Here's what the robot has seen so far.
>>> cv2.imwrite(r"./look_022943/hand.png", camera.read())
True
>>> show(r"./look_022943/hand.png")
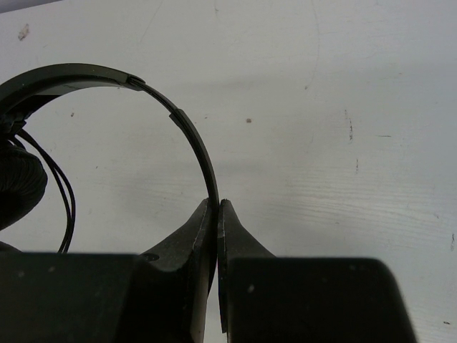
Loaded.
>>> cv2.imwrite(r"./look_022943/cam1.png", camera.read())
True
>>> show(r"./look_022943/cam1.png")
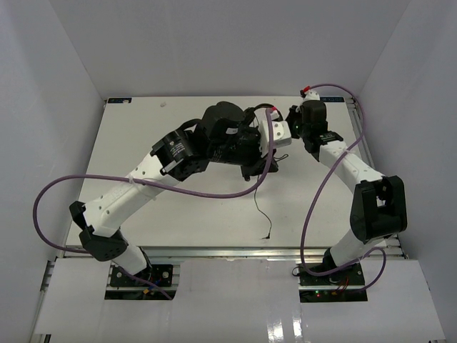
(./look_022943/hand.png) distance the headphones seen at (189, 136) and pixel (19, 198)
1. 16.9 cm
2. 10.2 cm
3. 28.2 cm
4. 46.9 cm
2. 10.2 cm

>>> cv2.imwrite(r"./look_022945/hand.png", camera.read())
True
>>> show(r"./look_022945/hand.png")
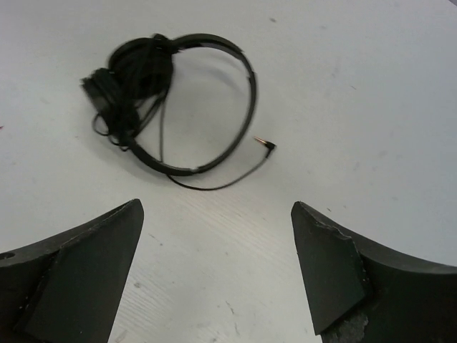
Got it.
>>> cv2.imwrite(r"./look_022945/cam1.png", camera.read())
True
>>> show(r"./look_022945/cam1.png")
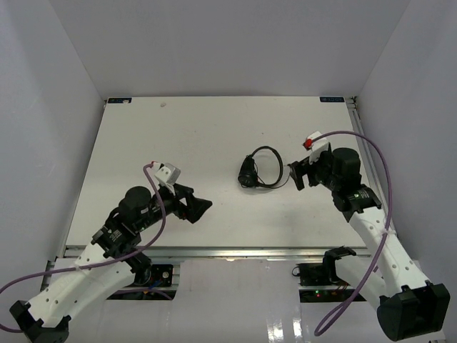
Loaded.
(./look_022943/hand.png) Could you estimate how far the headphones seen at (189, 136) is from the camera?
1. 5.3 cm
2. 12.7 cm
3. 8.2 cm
2. 12.7 cm

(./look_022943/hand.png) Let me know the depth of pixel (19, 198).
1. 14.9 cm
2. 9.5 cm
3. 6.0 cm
1. 14.9 cm

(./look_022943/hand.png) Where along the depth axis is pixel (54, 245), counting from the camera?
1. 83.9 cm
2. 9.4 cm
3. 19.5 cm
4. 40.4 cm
4. 40.4 cm

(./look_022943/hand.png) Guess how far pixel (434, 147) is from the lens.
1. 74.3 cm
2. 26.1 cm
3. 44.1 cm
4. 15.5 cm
2. 26.1 cm

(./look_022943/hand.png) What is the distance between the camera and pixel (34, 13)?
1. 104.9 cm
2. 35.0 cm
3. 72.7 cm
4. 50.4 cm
4. 50.4 cm

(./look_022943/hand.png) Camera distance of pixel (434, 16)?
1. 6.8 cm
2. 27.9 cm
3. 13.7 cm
2. 27.9 cm

